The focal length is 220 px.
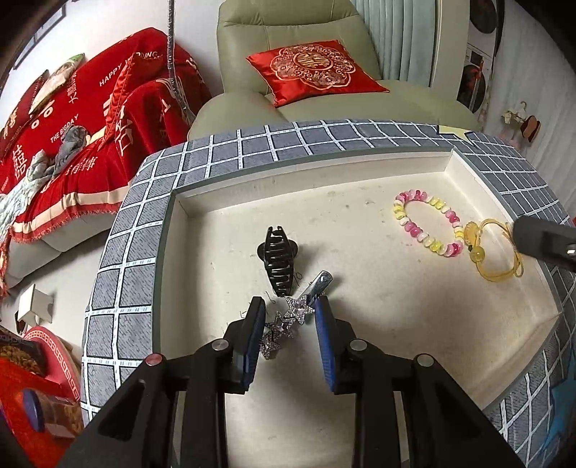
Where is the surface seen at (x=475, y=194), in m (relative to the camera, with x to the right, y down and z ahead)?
(0.196, -0.055, 0.170)

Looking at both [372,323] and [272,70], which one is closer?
[372,323]

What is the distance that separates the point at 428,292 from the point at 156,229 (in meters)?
0.234

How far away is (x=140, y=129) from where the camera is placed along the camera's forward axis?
50.6 cm

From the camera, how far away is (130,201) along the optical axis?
214mm

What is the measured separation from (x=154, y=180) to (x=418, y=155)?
304 mm

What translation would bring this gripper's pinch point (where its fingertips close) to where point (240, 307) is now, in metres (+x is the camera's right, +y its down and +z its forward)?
(-0.032, 0.004, 0.007)

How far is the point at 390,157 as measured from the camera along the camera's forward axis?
18.3cm

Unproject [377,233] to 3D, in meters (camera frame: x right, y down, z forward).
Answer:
(0.066, -0.010, 0.162)

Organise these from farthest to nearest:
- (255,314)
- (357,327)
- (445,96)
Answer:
(445,96) > (357,327) > (255,314)

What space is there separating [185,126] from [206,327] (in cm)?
67.4

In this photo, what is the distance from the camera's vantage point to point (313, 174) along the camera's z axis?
18.4cm

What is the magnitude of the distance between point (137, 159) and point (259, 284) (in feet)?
2.302

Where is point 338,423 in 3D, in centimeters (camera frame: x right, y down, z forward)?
(2.7, 9.8, 9.2)

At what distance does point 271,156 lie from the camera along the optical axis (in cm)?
23.9

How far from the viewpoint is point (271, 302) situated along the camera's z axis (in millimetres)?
138

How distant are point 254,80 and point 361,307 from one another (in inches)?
37.70

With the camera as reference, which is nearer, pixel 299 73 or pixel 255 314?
pixel 255 314

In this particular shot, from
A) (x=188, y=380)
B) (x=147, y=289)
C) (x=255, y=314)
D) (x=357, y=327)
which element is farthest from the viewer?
(x=147, y=289)

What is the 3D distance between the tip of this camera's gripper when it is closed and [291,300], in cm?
0.4

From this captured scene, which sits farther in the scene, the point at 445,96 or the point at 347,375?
the point at 445,96

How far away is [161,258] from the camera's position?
129 mm

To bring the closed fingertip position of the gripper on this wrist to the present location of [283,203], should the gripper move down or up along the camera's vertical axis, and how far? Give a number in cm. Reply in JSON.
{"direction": "up", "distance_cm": 7.1}

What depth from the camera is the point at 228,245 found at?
0.543ft

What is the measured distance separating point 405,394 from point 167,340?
122 millimetres

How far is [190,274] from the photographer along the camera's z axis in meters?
0.151

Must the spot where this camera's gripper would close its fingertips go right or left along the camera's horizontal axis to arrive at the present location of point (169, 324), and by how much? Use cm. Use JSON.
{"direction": "left", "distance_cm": 7.2}
